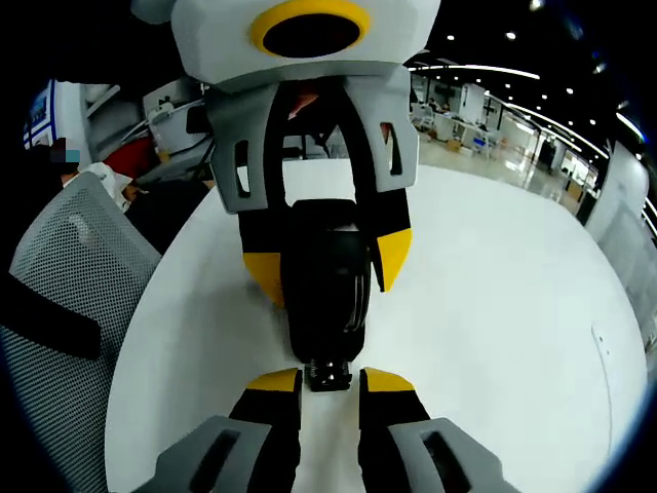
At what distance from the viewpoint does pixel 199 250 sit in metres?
0.227

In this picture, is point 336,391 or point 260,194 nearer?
point 260,194

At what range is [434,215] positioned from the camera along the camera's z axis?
280 millimetres

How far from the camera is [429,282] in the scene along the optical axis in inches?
7.48

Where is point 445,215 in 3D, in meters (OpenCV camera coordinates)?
(0.166, -0.068, 0.282)

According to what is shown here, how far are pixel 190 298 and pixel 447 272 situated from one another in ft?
0.842

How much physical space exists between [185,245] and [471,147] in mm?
4412

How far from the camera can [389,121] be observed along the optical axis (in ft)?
0.267

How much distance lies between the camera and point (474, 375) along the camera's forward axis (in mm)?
123

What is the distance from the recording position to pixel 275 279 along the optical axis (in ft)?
0.408

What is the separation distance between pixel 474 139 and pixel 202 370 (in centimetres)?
449.0

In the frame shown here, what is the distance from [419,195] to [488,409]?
0.309 metres

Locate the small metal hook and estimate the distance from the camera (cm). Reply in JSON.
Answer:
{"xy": [329, 375], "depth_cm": 12.1}

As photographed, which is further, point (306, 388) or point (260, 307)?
point (260, 307)

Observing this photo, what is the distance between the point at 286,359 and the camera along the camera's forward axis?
14.4 centimetres

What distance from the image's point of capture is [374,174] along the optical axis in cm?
9.7

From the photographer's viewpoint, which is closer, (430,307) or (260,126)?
(260,126)

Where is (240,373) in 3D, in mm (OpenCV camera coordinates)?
(-66, 81, 133)
